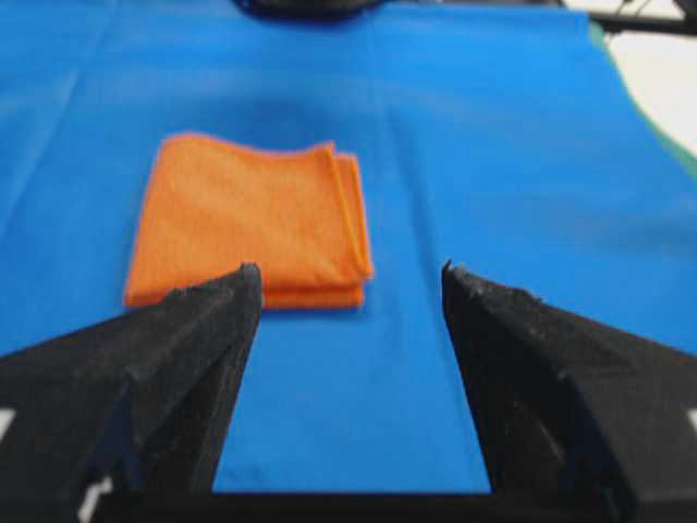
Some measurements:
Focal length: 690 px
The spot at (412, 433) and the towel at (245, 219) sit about 180 mm from each other.
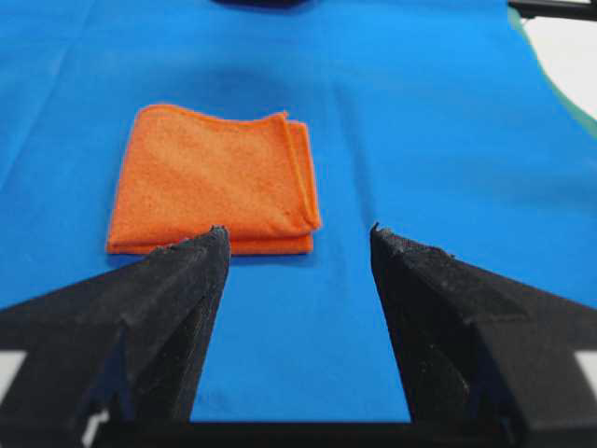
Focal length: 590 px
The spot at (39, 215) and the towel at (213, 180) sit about 129 mm from each other.
